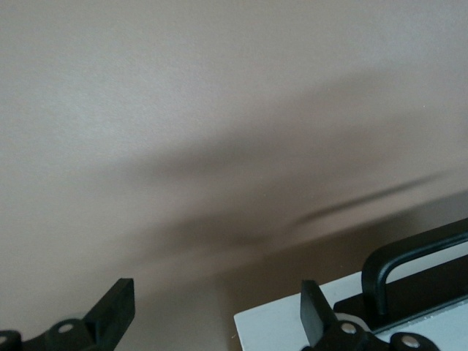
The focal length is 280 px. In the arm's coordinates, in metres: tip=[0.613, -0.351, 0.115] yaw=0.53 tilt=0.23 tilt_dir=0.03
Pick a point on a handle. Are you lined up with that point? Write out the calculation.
Handle: pixel (410, 256)
Spot straight below the gripper: (201, 219)
Gap right in the image ~ 0.099 m
Gap up in the image ~ 0.021 m (measured parallel to the ground, though from here the point appears below the landing spot)
Image right, in the arm's axes = (cos(yaw), sin(yaw)) = (cos(0.53), sin(0.53)) = (0.863, 0.506)
Image up, in the arm's axes = (-sin(yaw), cos(yaw)) = (-0.506, 0.863)
Move = gap right * image right + gap up * image up = 0.099 * (0.863, 0.506) + 0.021 * (-0.506, 0.863) = (0.075, 0.068) m
Goal = tip + move = (0.613, -0.351) + (0.075, 0.068) = (0.688, -0.283) m
Distance to move = sqrt(0.075**2 + 0.068**2) = 0.101 m
Lined up (within 0.02 m)? 0.101 >= 0.02, so no
